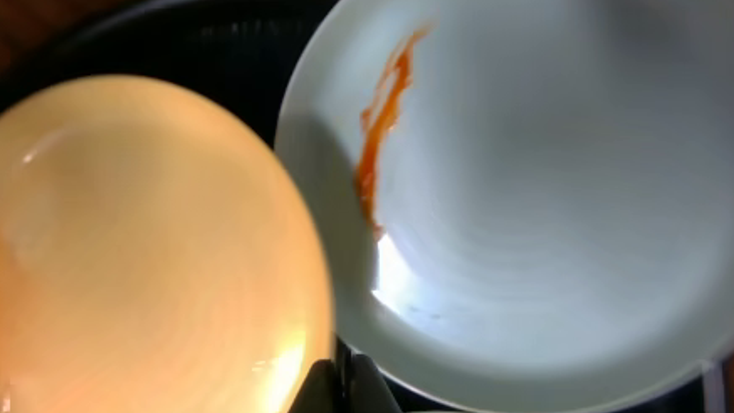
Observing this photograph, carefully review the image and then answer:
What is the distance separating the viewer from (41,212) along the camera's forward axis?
21.5 cm

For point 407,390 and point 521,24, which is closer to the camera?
point 521,24

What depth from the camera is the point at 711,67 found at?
7.85 inches

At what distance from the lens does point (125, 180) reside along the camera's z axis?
21.3cm

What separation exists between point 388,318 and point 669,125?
0.424 ft

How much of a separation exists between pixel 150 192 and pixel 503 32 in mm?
151

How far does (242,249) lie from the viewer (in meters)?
0.21

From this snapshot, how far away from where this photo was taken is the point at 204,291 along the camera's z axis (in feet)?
0.71

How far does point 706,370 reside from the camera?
8.60 inches

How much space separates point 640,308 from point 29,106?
248mm

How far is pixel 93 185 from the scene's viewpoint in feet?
0.70

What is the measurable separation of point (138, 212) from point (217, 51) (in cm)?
7.6

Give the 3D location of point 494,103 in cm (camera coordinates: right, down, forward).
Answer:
(4.9, -4.0, 21.6)

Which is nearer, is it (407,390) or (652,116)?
(652,116)

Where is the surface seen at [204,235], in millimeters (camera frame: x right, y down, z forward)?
(-65, 12, 214)

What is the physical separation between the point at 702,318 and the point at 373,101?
0.14 metres

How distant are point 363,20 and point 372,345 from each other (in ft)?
0.42

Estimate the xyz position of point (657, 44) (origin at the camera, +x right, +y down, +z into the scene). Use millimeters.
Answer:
(105, -59, 204)

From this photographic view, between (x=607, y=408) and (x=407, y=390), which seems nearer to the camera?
(x=607, y=408)

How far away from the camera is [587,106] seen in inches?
8.38

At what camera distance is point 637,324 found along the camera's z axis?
213mm
